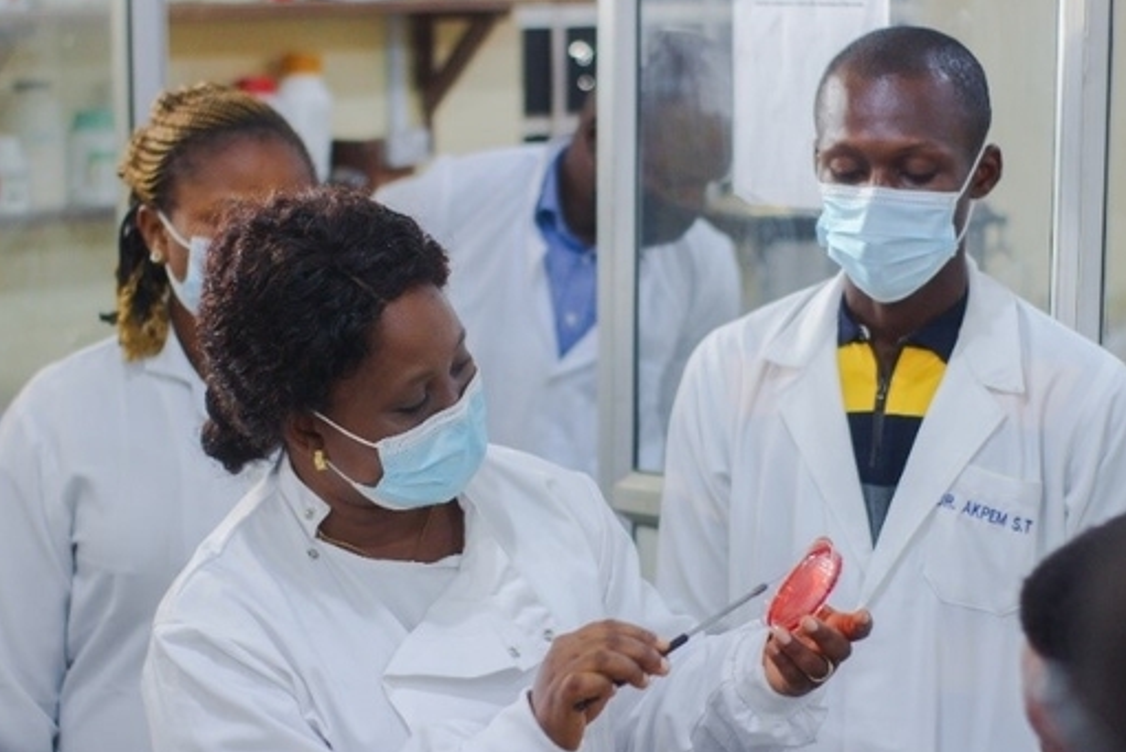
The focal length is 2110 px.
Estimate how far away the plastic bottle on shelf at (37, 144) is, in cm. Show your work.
Endpoints: (29, 78), (49, 211)
Real span ≈ 26.0 cm
Apparent span = √((49 − 29)² + (211 − 78)²) = 134 px
Distance = focal length × real span ÷ apparent span = 2110 × 26.0 ÷ 134 = 409.4 cm
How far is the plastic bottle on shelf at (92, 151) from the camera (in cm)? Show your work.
Endpoints: (92, 108), (93, 207)
Real span ≈ 19.3 cm
Apparent span = √((93 − 92)² + (207 − 108)²) = 99 px
Distance = focal length × real span ÷ apparent span = 2110 × 19.3 ÷ 99 = 411.3 cm
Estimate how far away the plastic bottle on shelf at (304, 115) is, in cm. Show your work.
Endpoints: (319, 56), (319, 179)
Real span ≈ 31.5 cm
Apparent span = 179 − 56 = 123 px
Distance = focal length × real span ÷ apparent span = 2110 × 31.5 ÷ 123 = 540.4 cm
